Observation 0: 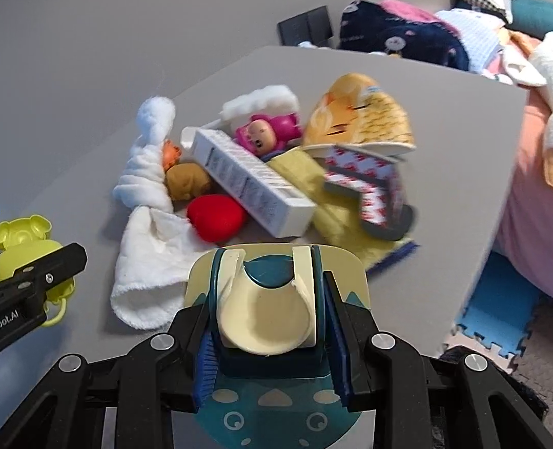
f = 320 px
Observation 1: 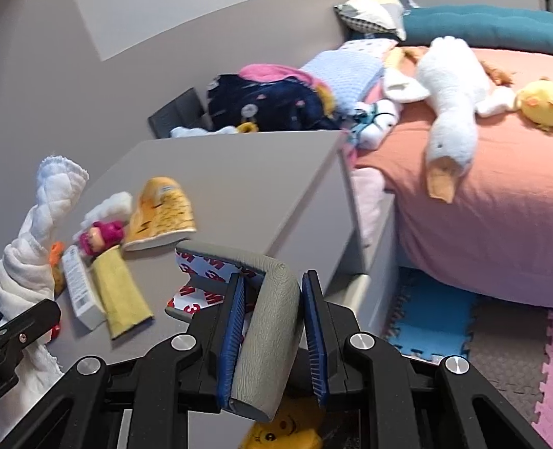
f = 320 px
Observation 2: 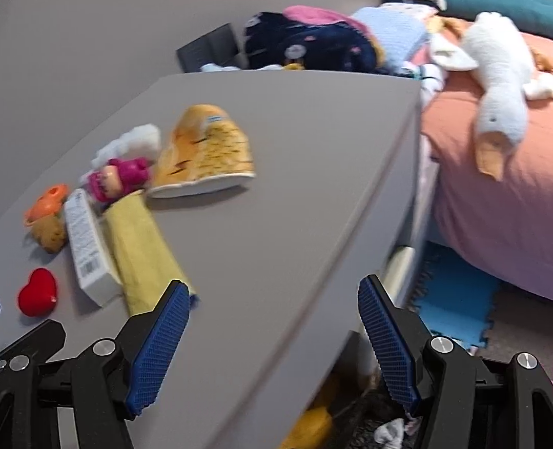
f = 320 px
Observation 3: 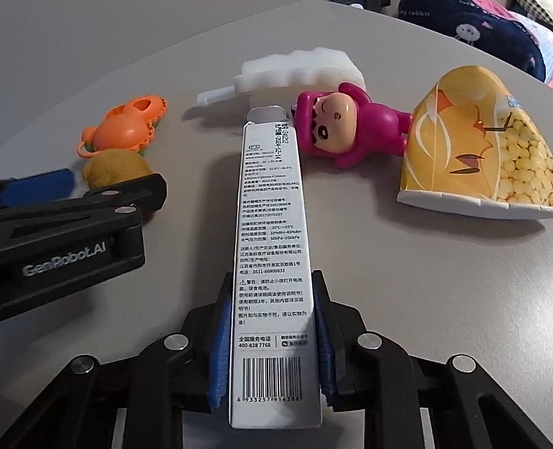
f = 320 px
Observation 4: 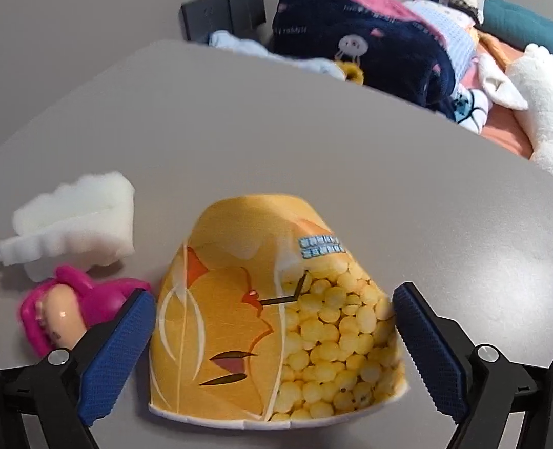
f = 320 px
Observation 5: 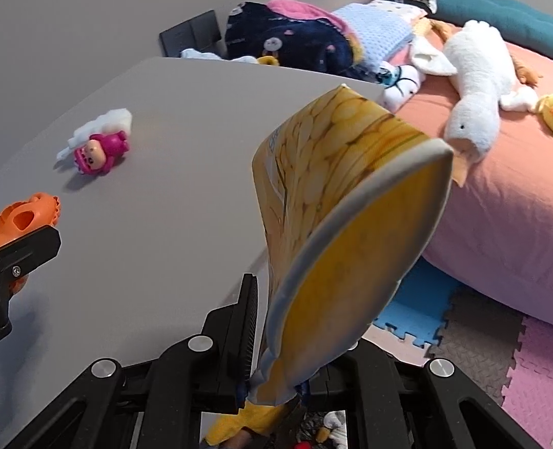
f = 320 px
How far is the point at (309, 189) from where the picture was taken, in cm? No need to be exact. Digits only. 6
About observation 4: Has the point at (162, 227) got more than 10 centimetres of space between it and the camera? yes
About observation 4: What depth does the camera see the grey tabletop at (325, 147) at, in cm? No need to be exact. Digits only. 20
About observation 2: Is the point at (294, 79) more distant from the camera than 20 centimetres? yes
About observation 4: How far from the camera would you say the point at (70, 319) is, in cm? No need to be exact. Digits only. 10
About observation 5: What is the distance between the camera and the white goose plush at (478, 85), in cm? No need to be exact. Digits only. 69
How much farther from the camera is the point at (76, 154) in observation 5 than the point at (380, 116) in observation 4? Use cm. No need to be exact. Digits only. 6
